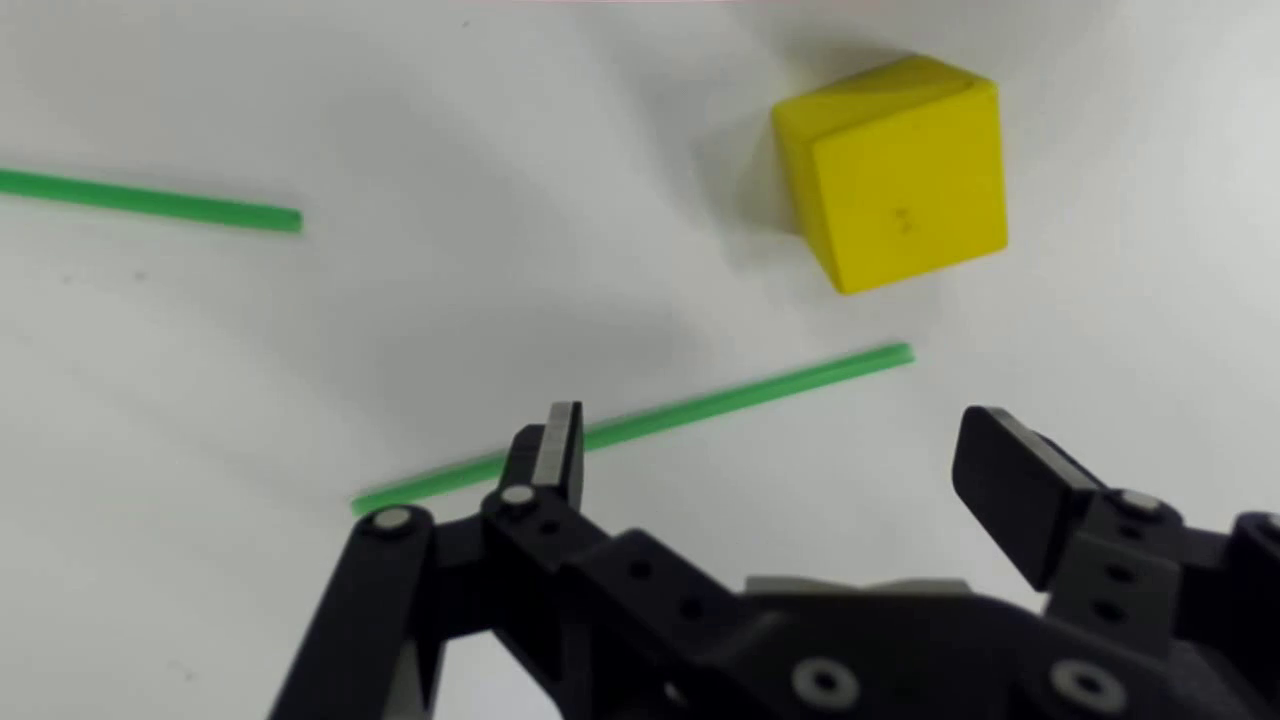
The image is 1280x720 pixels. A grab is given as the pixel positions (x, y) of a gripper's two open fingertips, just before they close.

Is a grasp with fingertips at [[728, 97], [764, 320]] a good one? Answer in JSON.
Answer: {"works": false, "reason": "misses"}

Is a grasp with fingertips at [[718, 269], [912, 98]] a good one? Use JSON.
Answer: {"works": false, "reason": "finger_hits_object"}

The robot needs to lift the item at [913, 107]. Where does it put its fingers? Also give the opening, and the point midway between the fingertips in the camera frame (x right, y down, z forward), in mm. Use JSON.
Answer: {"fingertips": [[743, 207], [1018, 120]], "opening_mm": 86, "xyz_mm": [78, -61, 217]}

